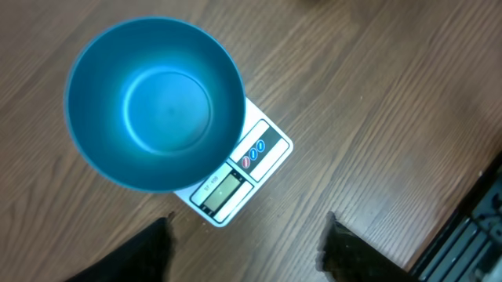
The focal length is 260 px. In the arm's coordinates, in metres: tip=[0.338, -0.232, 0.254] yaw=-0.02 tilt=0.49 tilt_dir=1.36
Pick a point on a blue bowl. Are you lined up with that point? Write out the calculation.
Blue bowl: at (155, 95)
Going straight down, the gripper lands at: (232, 172)
Gap right in the image ≈ -0.094 m
Gap up in the image ≈ 0.094 m
Image right, in the arm's axes = (cos(yaw), sin(yaw)) = (cos(-0.02), sin(-0.02)) = (1.000, -0.020)
Image up, in the arm's axes = (-sin(yaw), cos(yaw)) = (0.020, 1.000)
Move = gap right · image right + gap up · image up = -0.094 · (1.000, -0.020) + 0.094 · (0.020, 1.000) = (-0.092, 0.096) m
New position = tip + move = (0.338, -0.232) + (-0.092, 0.096) = (0.246, -0.136) m
Length of the move = √((-0.092)² + 0.096²) = 0.133 m
Lined up (within 0.02 m)? 0.133 ≥ 0.02, so no
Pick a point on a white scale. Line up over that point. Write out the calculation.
White scale: at (218, 196)
Going straight down, the gripper lands at: (232, 172)
Gap right in the image ≈ -0.018 m
Gap up in the image ≈ -0.031 m
Image right, in the arm's axes = (cos(yaw), sin(yaw)) = (cos(-0.02), sin(-0.02)) = (1.000, -0.020)
Image up, in the arm's axes = (-sin(yaw), cos(yaw)) = (0.020, 1.000)
Move = gap right · image right + gap up · image up = -0.018 · (1.000, -0.020) + (-0.031) · (0.020, 1.000) = (-0.019, -0.031) m
New position = tip + move = (0.338, -0.232) + (-0.019, -0.031) = (0.319, -0.263) m
Length of the move = √((-0.019)² + (-0.031)²) = 0.036 m
Lined up before moving (within 0.02 m)? 0.036 ≥ 0.02, so no
